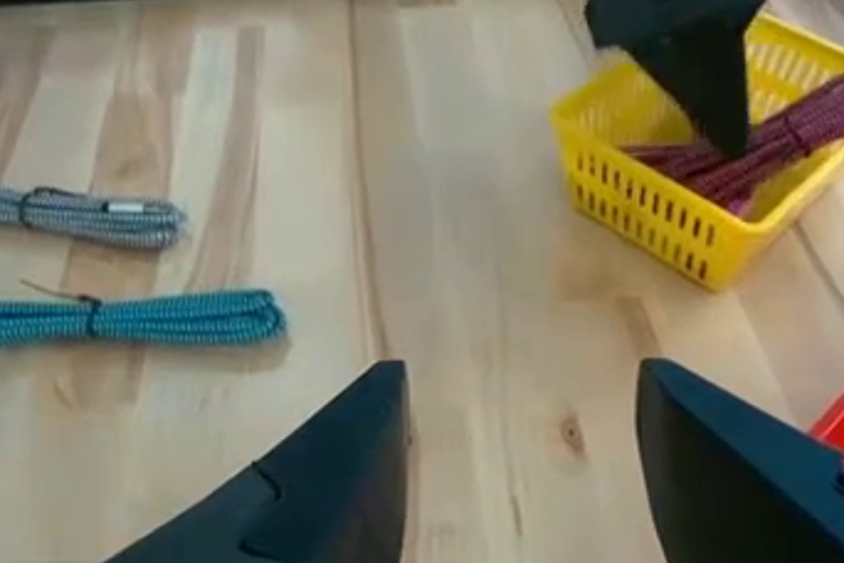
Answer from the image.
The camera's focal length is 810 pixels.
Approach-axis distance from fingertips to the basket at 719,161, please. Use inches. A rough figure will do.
The basket at 719,161 is 10 inches ahead.
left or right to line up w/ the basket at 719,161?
The basket at 719,161? right.
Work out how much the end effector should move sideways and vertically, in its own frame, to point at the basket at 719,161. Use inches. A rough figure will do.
It's 4 inches right and 1 inch down in the gripper's frame.
